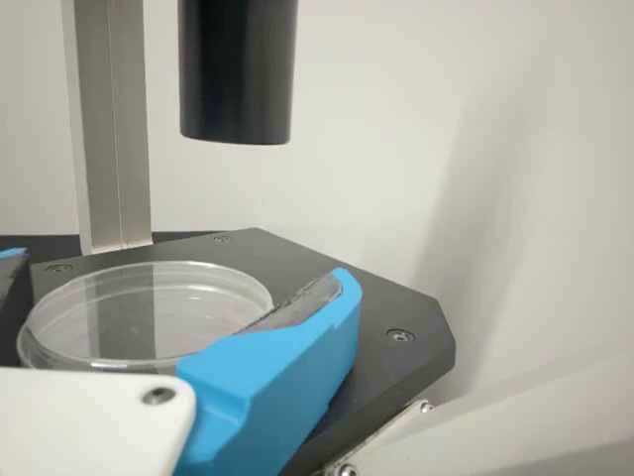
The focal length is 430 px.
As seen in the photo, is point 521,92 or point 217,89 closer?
point 217,89

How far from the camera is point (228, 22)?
0.471 feet

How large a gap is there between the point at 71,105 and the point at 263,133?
0.488 ft

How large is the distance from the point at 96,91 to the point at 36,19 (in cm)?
42.5

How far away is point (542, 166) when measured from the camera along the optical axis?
1.243ft

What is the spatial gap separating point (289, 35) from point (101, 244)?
17.8 cm

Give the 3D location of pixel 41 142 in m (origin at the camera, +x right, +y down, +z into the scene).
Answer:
(-0.377, -0.134, 0.605)

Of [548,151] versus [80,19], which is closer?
[80,19]

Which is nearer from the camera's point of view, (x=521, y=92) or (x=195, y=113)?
(x=195, y=113)

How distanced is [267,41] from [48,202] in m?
0.620

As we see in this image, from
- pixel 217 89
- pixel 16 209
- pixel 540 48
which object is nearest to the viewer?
pixel 217 89

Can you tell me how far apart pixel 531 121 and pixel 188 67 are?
1.064 ft

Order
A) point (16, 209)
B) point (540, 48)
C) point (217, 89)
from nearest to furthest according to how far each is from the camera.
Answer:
point (217, 89) → point (540, 48) → point (16, 209)

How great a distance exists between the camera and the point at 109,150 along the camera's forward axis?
253mm

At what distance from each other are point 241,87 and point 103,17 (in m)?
0.137

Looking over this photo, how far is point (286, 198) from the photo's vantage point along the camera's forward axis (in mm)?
573

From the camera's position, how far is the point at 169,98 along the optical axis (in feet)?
1.981

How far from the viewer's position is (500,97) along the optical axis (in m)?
0.388

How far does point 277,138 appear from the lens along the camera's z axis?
0.535 feet

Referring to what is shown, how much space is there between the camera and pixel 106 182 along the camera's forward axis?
257mm

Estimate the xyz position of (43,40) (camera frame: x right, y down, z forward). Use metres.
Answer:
(-0.343, -0.253, 0.555)

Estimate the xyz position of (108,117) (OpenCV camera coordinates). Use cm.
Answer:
(-11.6, -6.9, 24.8)

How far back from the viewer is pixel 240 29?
0.474ft
